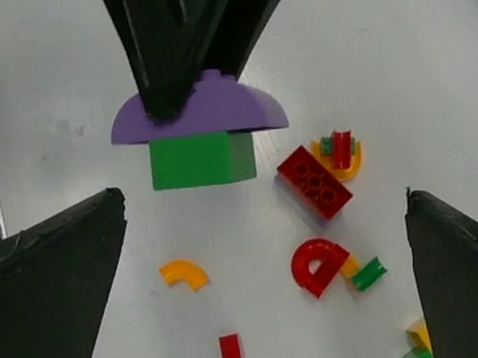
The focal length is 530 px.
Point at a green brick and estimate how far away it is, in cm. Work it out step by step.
Position in the image: (200, 157)
Opposite edges: (151, 165), (253, 155)
Size in the image = √((253 - 151)² + (165 - 155)²) = 102 px
Actual size ≈ 4.0 cm
Depth = focal length × actual size / size in the image = 530 × 4.0 / 102 = 20.8 cm
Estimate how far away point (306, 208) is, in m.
0.48
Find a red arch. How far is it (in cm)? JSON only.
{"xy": [314, 265], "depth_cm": 46.7}
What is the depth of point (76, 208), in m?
0.13
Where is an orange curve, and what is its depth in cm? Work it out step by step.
Position in the image: (185, 276)
Opposite edges: (159, 270), (207, 278)
Size in the image = √((207 - 159)² + (278 - 270)²) = 49 px
Actual size ≈ 4.3 cm
Depth = focal length × actual size / size in the image = 530 × 4.3 / 49 = 46.5 cm
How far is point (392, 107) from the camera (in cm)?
52.3
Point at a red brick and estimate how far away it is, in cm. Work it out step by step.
Position in the image: (314, 182)
Opposite edges: (287, 157), (340, 209)
Size in the image = √((340 - 287)² + (209 - 157)²) = 74 px
Actual size ≈ 6.4 cm
Depth = focal length × actual size / size in the image = 530 × 6.4 / 74 = 45.8 cm
